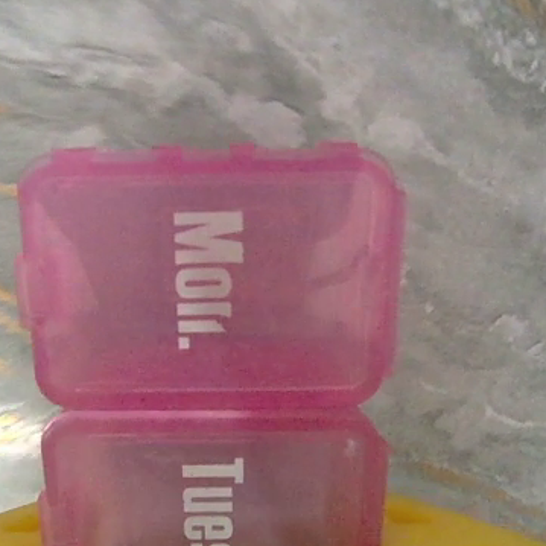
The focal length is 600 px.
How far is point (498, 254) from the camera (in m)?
0.094
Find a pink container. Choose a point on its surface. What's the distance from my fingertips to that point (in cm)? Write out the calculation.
Where the fingertips would meet: pixel (214, 520), depth ~ 9.3 cm
Pink container: pixel (186, 514), depth ~ 6.8 cm
Ahead = object depth - fingertip depth = 6.8 - 9.3 = -2.5 cm
Right of the fingertips ~ -0.3 cm
Down from the fingertips ~ -1.0 cm
Distance = sqrt(ahead**2 + right**2 + down**2) = sqrt((-2.5)**2 + (-0.3)**2 + (-1.0)**2) = 2.7 cm
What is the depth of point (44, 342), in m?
0.064
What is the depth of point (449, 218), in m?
0.093
